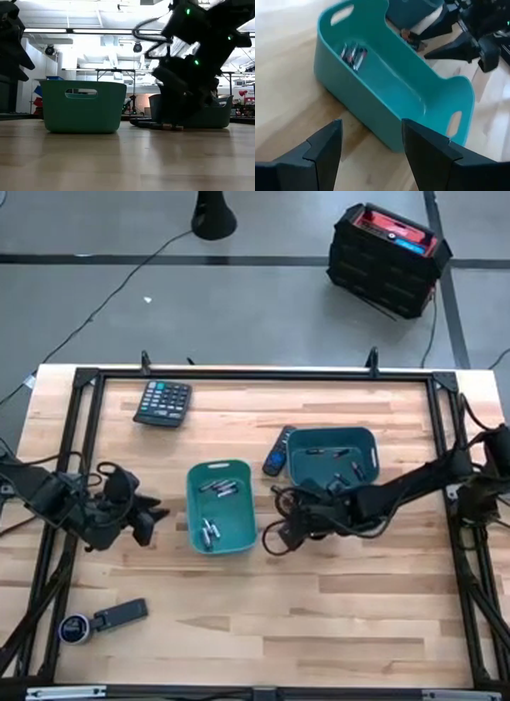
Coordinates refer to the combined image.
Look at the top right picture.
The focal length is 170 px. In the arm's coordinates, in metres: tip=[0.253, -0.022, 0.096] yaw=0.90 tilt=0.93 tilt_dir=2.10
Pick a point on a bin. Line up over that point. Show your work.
Bin: at (400, 101)
Going straight down, the gripper lands at: (325, 155)
Error right in the image ≈ 0.115 m
Error up in the image ≈ 0.092 m
Image right, in the arm's axes = (cos(yaw), sin(yaw)) = (cos(0.90), sin(0.90)) = (0.622, 0.783)
Image up, in the arm's axes = (-sin(yaw), cos(yaw)) = (-0.783, 0.622)
Move = error right × image right + error up × image up = 0.115 × (0.622, 0.783) + 0.092 × (-0.783, 0.622) = (-0.001, 0.147) m
Goal = tip + move = (0.253, -0.022) + (-0.001, 0.147) = (0.252, 0.125) m
Distance to move = √((-0.001)² + 0.147²) = 0.147 m
Already lined up (within 0.02 m)? 0.147 ≥ 0.02, so no
